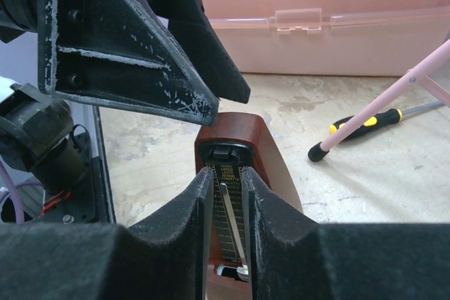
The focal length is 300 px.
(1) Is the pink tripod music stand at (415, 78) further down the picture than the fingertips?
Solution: No
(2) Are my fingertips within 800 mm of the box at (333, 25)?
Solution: Yes
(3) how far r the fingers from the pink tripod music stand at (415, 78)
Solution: Roughly 226 mm
